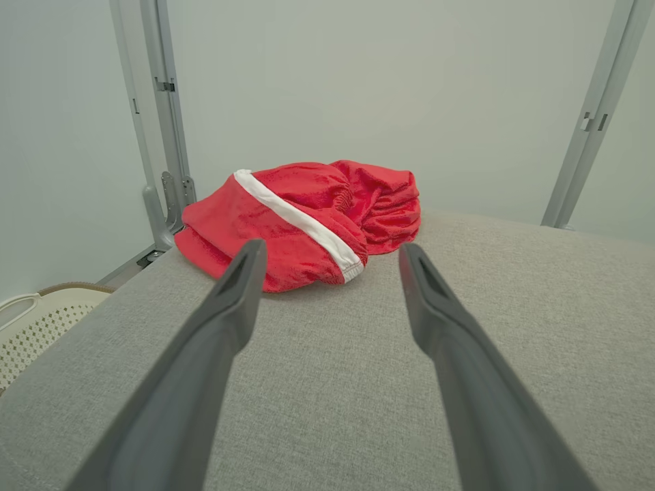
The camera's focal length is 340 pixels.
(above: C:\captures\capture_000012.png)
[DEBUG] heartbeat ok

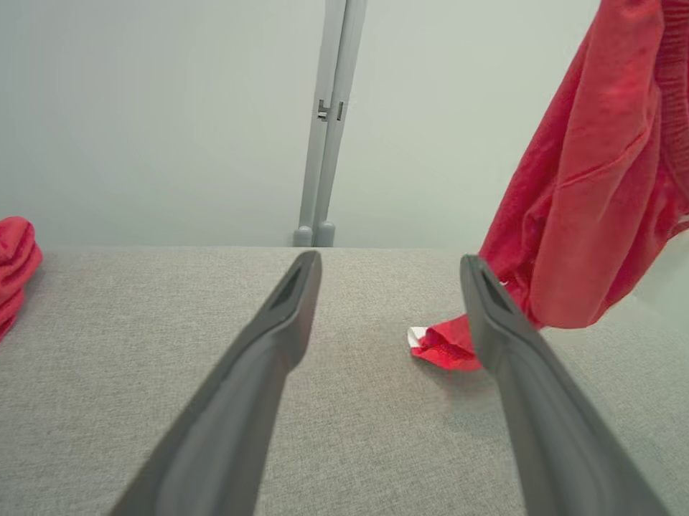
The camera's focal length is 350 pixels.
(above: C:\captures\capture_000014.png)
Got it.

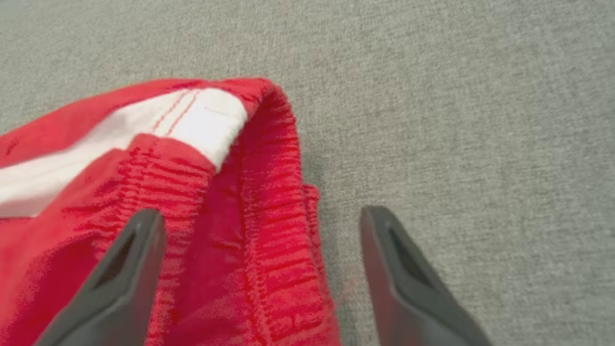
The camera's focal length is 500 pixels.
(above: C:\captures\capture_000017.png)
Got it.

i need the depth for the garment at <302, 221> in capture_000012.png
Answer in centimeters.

30.4

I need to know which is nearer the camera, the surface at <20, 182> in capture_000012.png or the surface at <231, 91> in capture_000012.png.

surface at <20, 182> in capture_000012.png

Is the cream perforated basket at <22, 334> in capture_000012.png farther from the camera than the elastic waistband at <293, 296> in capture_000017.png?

yes

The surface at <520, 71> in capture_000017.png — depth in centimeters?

16.0

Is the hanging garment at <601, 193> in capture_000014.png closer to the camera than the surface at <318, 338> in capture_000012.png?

yes

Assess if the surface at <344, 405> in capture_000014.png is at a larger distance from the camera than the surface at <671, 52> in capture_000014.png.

yes

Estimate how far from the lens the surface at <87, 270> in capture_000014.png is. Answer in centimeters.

33.5

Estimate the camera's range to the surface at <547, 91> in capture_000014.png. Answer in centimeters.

75.0

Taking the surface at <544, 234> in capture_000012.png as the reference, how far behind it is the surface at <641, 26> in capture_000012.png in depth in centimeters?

11.8

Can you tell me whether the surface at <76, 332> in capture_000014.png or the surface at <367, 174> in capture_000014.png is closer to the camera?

surface at <76, 332> in capture_000014.png

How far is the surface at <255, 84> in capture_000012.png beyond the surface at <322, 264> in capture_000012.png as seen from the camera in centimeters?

47.5

